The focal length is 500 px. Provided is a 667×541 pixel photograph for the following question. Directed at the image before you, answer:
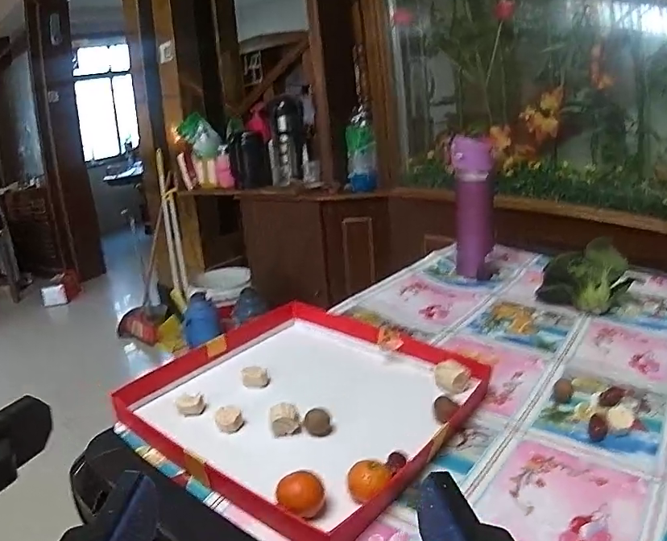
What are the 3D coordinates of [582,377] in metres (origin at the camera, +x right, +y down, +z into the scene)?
(0.270, 0.104, 0.477)

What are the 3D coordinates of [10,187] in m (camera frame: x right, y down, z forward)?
(-3.023, -0.908, 3.981)

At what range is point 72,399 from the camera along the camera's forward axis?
187.1 cm

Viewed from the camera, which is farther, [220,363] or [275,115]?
[275,115]

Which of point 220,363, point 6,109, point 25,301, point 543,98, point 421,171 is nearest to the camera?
point 220,363

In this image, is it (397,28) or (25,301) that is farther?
(25,301)

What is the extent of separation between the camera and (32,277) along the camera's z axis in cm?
366.5

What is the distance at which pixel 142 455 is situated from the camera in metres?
0.381

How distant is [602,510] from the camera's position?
0.297 metres

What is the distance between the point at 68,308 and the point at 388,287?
9.621 feet

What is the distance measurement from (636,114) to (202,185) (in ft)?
5.819

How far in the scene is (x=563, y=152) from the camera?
4.848 ft

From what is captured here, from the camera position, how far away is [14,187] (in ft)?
12.880

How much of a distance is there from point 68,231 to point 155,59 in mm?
1862

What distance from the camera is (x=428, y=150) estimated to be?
175.2cm

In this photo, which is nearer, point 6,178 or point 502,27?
point 502,27

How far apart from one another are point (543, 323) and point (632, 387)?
0.177 metres

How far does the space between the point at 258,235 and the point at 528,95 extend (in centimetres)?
117.8

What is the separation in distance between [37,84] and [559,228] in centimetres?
366.7

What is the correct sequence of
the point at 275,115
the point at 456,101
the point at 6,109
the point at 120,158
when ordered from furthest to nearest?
the point at 120,158
the point at 6,109
the point at 275,115
the point at 456,101

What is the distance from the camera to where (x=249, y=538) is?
0.292 m

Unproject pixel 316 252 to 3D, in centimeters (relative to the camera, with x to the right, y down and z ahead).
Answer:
(-6.1, -6.8, 185.5)

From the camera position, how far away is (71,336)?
100.05 inches
